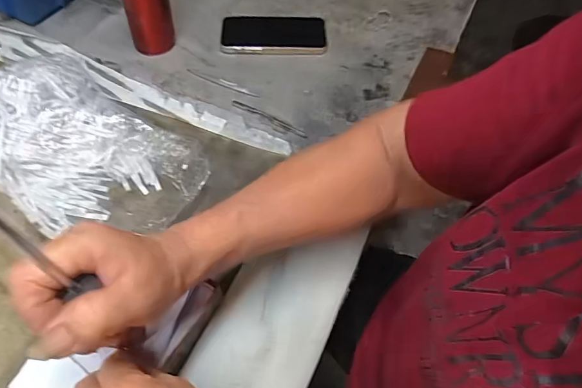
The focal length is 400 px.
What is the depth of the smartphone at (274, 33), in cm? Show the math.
Opposite edges: (220, 35), (326, 37)
Physical size across the view ~ 15.0 cm
Size in the image = sqrt((326 - 220)**2 + (37 - 35)**2) = 106 px
Distance = focal length * physical size / size in the image = 400 * 15.0 / 106 = 56.6 cm
